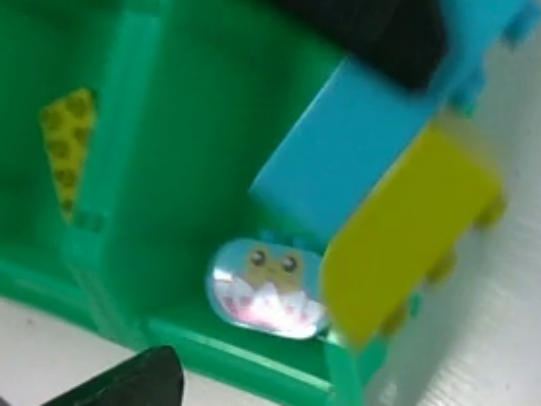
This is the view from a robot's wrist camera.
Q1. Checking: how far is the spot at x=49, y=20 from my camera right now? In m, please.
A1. about 0.424 m

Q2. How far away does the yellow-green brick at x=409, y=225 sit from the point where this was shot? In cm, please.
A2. about 14.5 cm

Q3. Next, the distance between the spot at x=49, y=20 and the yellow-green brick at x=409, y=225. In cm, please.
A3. about 32.6 cm

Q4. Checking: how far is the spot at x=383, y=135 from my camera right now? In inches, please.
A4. about 5.6 in

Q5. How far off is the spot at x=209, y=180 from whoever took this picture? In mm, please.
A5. about 363 mm

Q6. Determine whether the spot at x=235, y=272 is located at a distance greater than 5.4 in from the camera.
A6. yes

